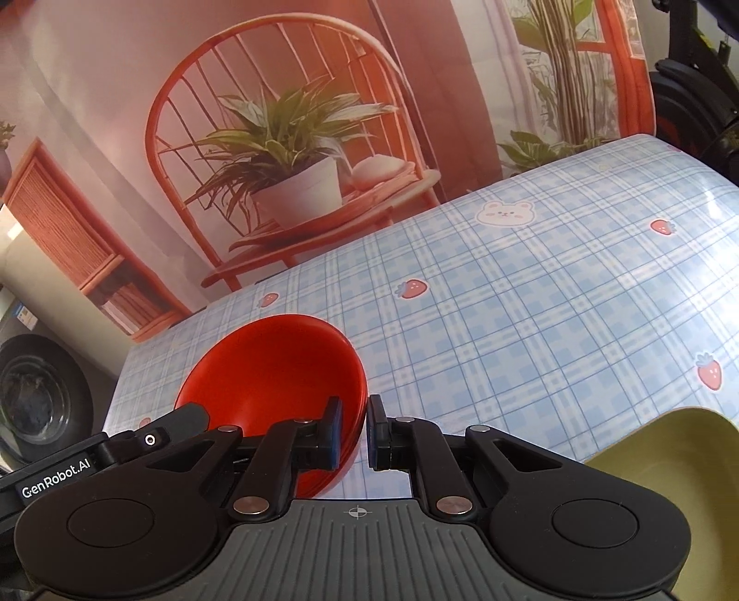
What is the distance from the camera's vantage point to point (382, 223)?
1.895ft

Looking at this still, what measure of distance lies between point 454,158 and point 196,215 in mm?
442

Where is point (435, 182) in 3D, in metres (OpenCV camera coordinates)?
(0.140, -0.238, 0.544)

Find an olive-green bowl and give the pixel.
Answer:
(665,453)

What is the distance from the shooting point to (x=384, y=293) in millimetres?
340

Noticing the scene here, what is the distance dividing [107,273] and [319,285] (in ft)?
1.573

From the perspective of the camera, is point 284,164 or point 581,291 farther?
point 284,164

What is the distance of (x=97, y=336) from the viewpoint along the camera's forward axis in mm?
1087

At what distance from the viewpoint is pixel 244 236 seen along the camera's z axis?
0.565 m

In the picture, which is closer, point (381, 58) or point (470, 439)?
point (470, 439)

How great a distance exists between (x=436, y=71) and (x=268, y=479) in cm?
54.3

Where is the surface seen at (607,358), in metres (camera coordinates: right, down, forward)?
(0.182, 0.026, 0.198)

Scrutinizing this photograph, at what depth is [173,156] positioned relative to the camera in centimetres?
43.7

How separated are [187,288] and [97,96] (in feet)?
1.337

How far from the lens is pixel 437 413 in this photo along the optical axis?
0.776 feet

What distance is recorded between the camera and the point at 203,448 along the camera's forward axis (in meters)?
0.080

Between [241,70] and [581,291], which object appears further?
[241,70]

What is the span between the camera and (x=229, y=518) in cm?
5.2
